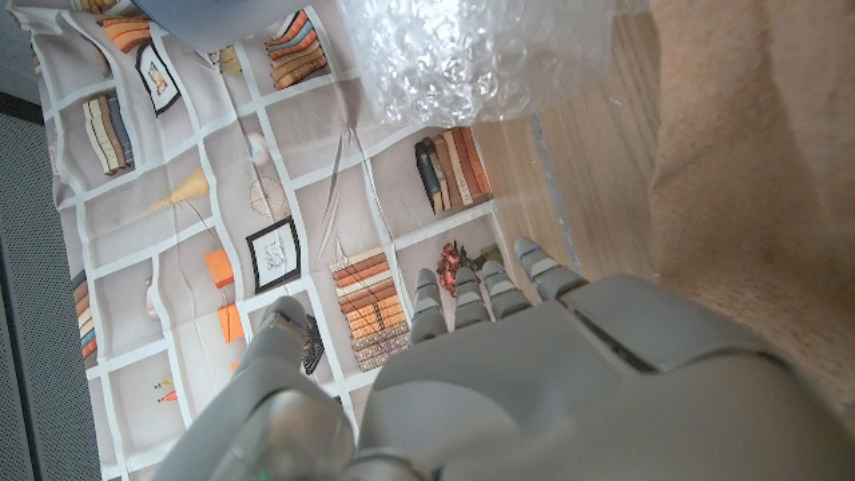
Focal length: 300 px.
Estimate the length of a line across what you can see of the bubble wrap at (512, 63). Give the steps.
Physical span ≈ 10.3 cm
Endpoints: (358, 63), (607, 63)
Span in pixels = 607 - 358 = 249 px
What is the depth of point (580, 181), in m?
0.203
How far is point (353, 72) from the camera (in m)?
0.577
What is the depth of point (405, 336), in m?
0.529
